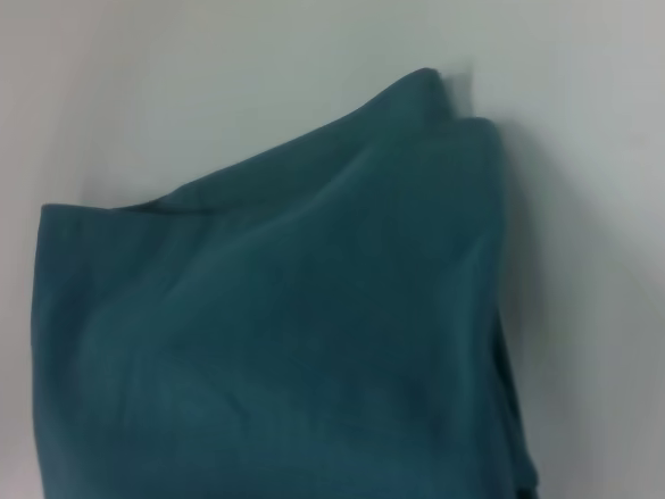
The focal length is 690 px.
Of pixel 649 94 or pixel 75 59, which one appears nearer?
pixel 649 94

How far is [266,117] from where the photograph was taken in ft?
1.30

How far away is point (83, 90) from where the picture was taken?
498 millimetres

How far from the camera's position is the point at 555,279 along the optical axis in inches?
11.15

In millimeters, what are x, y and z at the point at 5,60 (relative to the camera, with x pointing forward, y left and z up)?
(568, 266, 153)

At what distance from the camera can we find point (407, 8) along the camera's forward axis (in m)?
0.36

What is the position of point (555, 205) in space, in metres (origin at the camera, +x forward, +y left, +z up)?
(0.291, -0.094, 0.019)

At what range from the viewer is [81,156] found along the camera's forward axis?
48.0 cm

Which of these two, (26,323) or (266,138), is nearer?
(266,138)

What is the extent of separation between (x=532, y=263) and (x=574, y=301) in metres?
0.02

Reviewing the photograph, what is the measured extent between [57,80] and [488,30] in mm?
337

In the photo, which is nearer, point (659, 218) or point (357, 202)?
point (659, 218)

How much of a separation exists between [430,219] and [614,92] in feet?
0.30

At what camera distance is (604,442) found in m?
0.26

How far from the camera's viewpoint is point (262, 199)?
37.2 centimetres

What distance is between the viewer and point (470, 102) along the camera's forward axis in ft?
1.07

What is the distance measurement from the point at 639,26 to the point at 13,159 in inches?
17.22

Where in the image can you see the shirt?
(274, 346)
